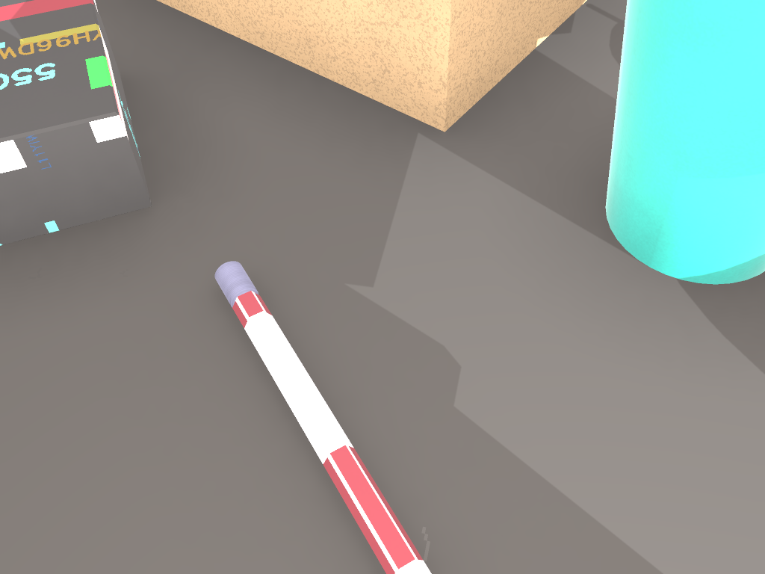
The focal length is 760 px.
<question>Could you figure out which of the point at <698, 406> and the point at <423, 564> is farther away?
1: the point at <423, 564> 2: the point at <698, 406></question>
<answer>2</answer>
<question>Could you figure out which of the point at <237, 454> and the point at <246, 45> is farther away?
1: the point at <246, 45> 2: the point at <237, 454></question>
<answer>1</answer>
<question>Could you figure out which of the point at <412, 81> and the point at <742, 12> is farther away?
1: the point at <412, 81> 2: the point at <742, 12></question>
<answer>1</answer>
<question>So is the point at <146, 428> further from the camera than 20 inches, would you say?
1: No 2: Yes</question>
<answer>1</answer>
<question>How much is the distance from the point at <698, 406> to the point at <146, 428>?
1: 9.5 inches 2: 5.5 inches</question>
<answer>2</answer>
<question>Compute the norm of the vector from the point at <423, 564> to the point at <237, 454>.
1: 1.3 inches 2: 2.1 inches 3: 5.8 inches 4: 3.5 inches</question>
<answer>2</answer>
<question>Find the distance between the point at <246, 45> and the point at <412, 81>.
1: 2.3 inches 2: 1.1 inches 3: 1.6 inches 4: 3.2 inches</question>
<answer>4</answer>
